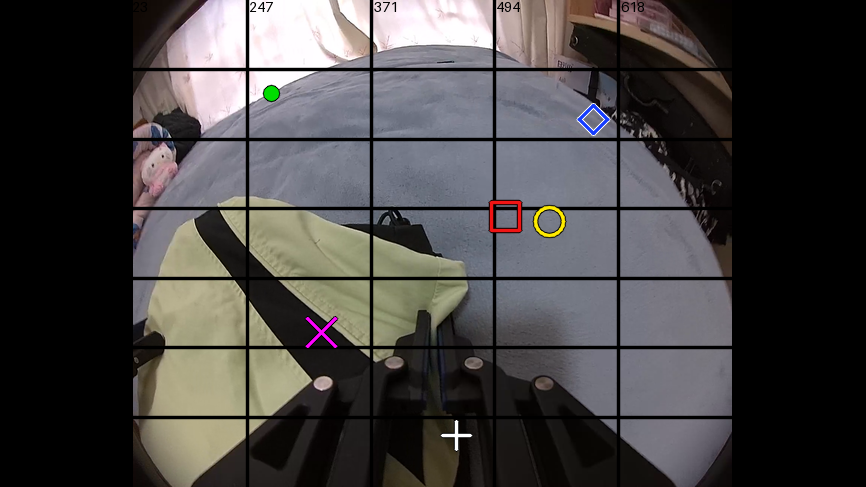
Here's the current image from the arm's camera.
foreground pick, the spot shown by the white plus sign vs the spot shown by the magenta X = The spot shown by the white plus sign.
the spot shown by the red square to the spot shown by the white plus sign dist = 5.3 inches.
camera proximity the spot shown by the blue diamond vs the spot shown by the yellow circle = The spot shown by the yellow circle.
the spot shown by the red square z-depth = 5.8 inches.
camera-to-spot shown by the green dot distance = 22.3 inches.
